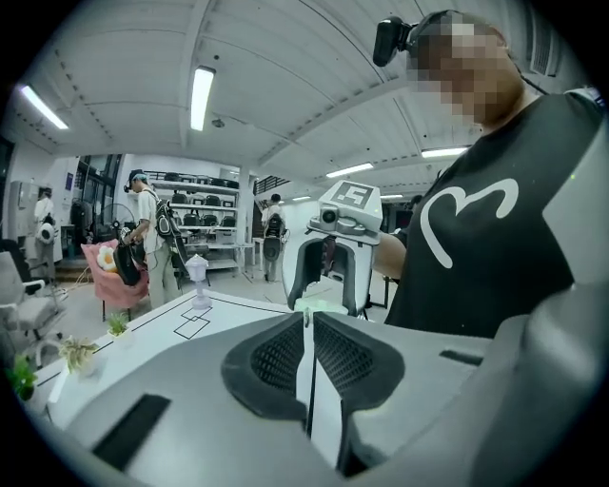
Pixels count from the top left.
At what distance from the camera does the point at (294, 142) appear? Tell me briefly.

The estimated depth of the point at (294, 142) from the camera is 244.4 cm.

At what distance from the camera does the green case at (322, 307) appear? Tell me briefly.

The estimated depth of the green case at (322, 307) from the camera is 12.4 cm.

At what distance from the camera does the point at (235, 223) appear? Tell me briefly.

The estimated depth of the point at (235, 223) from the camera is 331.4 cm.

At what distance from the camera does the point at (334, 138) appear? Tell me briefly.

The estimated depth of the point at (334, 138) from the camera is 245.6 cm.

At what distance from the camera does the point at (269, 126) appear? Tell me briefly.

The estimated depth of the point at (269, 126) from the camera is 216.8 cm.

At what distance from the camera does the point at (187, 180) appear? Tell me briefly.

The estimated depth of the point at (187, 180) from the camera is 241.4 cm.

